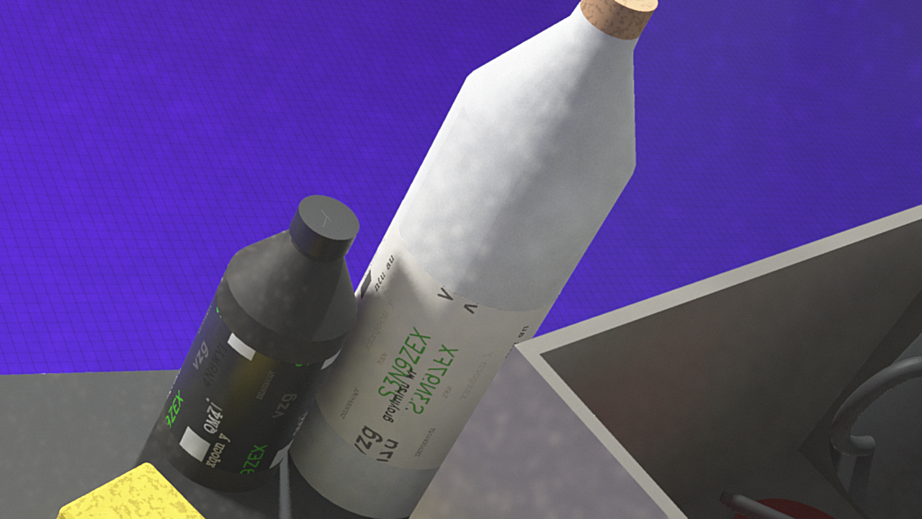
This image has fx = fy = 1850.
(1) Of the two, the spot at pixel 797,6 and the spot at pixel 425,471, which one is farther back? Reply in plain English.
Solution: Of the spot at pixel 797,6 and the spot at pixel 425,471, the more distant from the viewpoint is the spot at pixel 797,6.
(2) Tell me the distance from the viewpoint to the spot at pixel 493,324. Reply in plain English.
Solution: Measured from the camera, the spot at pixel 493,324 is 86.9 centimetres away.
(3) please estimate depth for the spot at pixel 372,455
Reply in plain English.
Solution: Relative to the camera, the spot at pixel 372,455 sits at a depth of 92.5 centimetres.
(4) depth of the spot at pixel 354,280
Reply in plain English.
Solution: The depth at the spot at pixel 354,280 is 209.8 centimetres.
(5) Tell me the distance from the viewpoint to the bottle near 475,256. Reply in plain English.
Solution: The z-distance from the camera to the bottle near 475,256 is 84.5 centimetres.
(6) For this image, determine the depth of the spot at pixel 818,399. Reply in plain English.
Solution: Along the camera's viewing axis, the spot at pixel 818,399 is 108.6 centimetres out.
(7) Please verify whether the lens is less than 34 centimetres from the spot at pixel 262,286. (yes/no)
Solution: No
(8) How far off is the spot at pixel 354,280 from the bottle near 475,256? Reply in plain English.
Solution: The direct distance between the bottle near 475,256 and the spot at pixel 354,280 works out to 126.0 centimetres.
